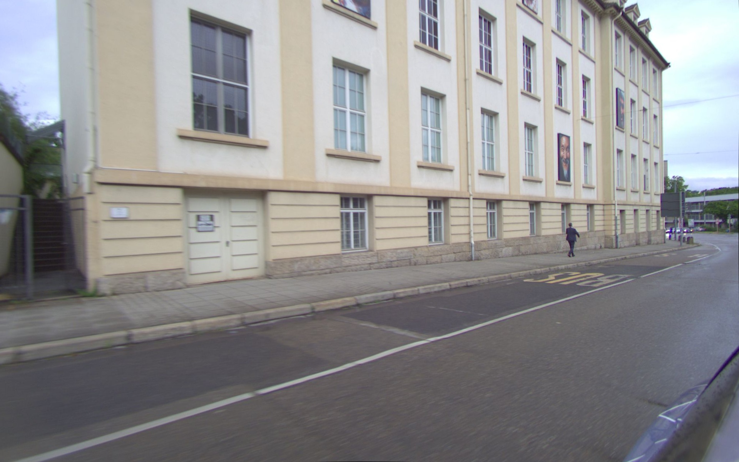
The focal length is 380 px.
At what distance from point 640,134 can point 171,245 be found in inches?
1553

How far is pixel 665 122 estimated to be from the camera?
40.3 metres

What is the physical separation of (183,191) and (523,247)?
57.3 feet

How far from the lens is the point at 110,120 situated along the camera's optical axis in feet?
28.0

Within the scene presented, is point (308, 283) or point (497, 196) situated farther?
point (497, 196)

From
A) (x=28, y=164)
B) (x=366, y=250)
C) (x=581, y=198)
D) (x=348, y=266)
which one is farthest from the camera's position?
(x=581, y=198)

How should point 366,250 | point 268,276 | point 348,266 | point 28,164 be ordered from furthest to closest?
point 28,164 → point 366,250 → point 348,266 → point 268,276

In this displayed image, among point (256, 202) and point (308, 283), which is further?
point (256, 202)

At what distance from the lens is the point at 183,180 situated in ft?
30.8

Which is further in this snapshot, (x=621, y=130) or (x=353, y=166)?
(x=621, y=130)

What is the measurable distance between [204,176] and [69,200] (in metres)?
2.91

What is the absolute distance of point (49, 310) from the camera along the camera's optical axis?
6.87m

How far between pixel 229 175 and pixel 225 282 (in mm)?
2759

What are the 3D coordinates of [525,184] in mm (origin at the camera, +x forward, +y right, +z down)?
(21391, 8982, -2287)

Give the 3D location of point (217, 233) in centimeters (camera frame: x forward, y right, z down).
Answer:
(1038, -399, 17)

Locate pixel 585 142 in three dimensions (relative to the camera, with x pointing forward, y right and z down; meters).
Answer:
(27.44, 15.88, -5.82)

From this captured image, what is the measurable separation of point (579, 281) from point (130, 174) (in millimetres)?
12428

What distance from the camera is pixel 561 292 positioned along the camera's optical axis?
31.0 ft

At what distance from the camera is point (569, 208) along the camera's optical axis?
25.7 m

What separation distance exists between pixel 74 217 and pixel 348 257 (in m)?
7.41

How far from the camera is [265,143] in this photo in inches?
432

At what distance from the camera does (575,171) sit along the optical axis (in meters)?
26.1

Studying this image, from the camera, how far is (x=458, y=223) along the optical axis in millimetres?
17009
